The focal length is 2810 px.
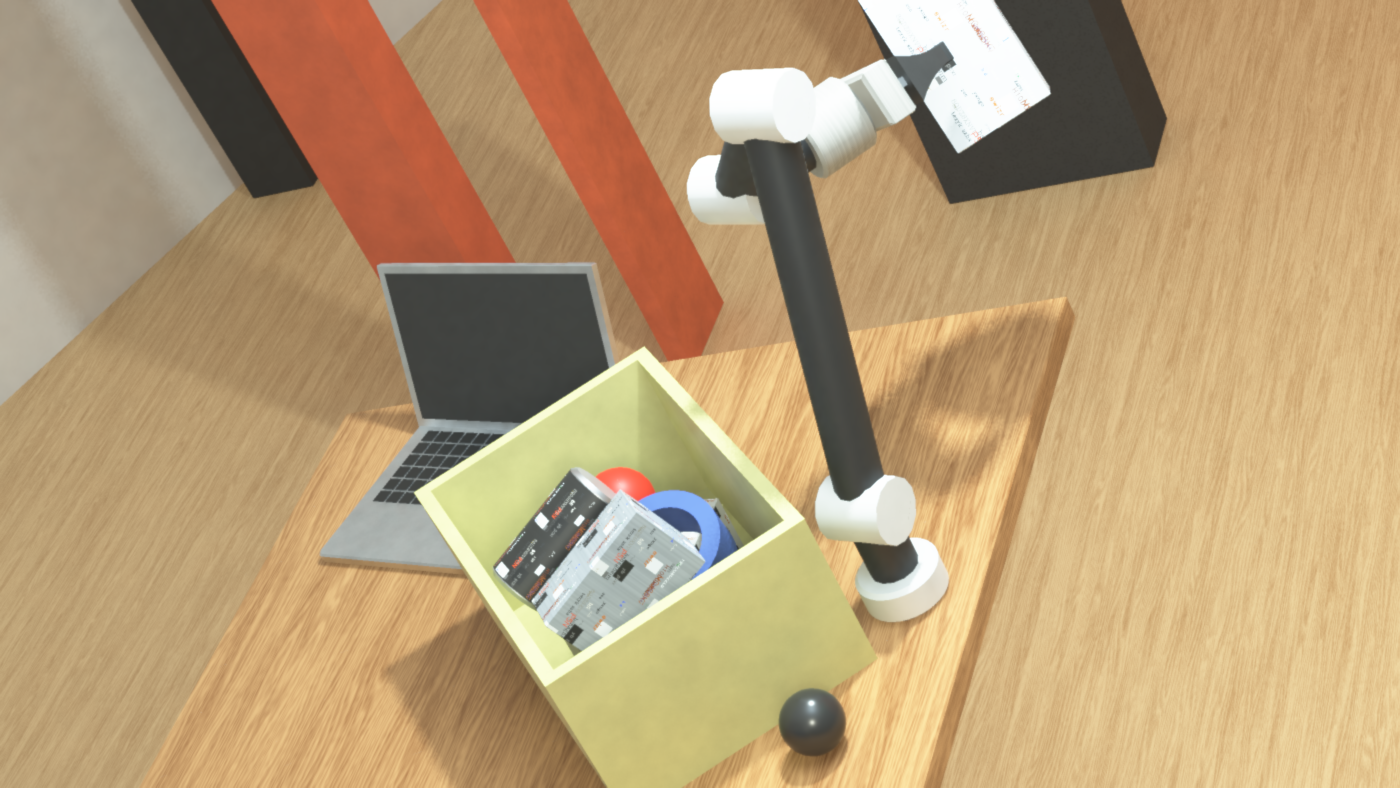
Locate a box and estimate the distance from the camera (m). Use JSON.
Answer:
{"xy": [615, 573], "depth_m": 2.405}

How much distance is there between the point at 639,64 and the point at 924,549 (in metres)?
3.18

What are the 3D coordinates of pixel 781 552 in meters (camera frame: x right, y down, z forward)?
(0.069, 0.134, 2.380)

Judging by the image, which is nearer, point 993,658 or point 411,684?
point 411,684

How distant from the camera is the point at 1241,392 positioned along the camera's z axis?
3978 mm

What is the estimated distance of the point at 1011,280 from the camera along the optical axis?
4433mm

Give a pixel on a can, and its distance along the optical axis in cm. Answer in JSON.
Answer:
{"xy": [551, 534], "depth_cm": 249.1}

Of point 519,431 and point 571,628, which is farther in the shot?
point 519,431

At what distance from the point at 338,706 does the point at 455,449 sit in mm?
364

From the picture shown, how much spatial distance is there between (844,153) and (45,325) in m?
3.46

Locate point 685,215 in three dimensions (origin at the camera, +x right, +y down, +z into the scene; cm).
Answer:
(-2.6, -31.9, 502.0)

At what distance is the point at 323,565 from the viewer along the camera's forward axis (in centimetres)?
295.4

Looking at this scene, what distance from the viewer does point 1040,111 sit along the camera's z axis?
4500 millimetres

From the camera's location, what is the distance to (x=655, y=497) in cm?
253.5

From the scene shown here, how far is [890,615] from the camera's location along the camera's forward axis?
8.150ft

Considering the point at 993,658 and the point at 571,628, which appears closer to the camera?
the point at 571,628

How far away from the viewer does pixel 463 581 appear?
111.16 inches

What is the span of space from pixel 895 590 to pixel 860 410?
17.3 cm

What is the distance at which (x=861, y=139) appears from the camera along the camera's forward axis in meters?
2.47
